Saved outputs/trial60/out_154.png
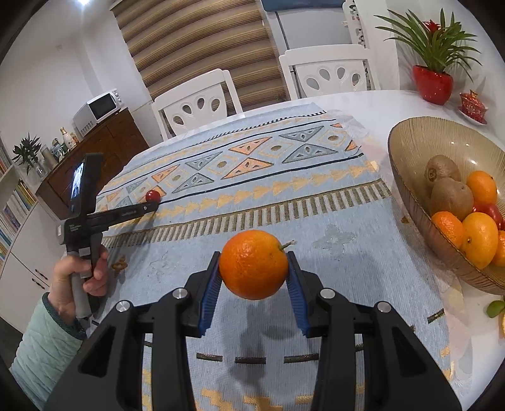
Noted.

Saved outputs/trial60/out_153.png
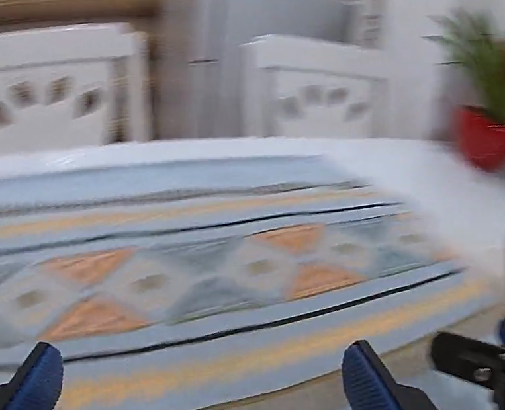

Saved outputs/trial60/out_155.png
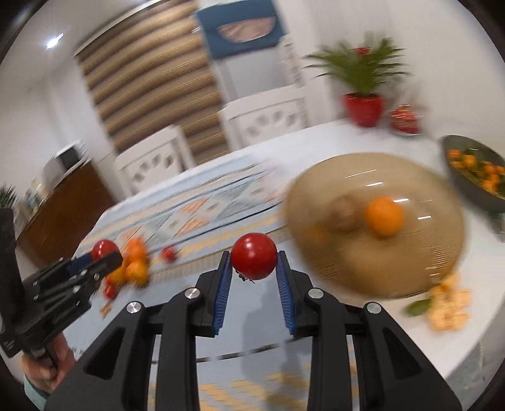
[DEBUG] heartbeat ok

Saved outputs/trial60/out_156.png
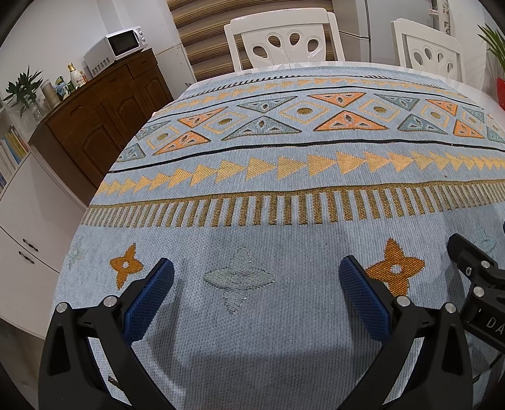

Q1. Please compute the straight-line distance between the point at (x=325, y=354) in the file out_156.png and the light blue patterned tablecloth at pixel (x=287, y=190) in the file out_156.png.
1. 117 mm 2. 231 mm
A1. 1

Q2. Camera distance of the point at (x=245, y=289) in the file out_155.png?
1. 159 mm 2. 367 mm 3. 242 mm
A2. 3

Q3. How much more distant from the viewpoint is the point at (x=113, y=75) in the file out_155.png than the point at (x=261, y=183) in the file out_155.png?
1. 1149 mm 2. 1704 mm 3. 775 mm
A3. 3

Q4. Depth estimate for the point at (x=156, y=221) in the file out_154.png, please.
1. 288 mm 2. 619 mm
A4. 1

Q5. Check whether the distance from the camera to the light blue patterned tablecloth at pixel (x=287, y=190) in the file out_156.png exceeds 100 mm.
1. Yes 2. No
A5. 1

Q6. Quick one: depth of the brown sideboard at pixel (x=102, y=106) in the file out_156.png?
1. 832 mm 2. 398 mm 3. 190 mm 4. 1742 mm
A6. 1

